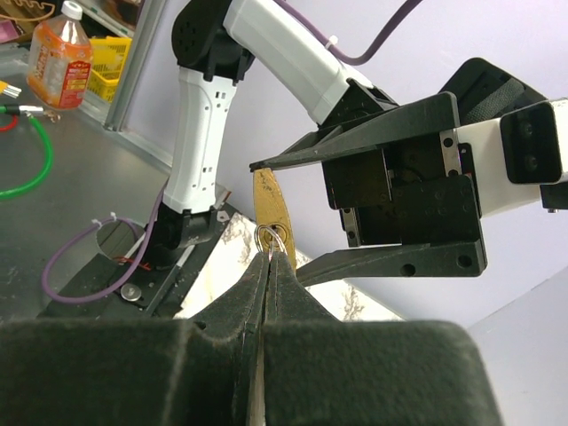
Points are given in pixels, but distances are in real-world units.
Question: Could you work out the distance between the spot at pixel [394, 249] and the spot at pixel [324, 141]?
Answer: about 8.0 cm

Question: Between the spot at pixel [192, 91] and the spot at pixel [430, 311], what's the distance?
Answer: about 83.3 cm

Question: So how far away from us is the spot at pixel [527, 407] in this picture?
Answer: about 71.8 cm

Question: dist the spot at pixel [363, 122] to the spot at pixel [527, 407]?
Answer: about 82.3 cm

